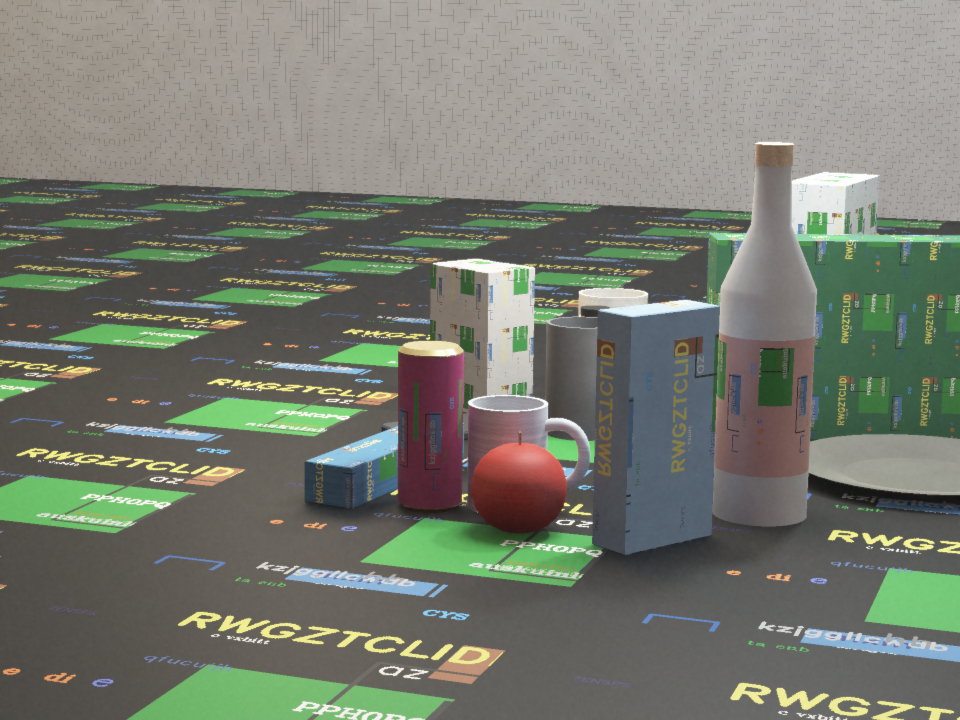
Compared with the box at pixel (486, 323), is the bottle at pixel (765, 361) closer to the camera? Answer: yes
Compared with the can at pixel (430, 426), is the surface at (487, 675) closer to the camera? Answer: yes
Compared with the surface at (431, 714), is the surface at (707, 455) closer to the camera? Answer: no
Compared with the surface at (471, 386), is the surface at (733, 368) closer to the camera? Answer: yes
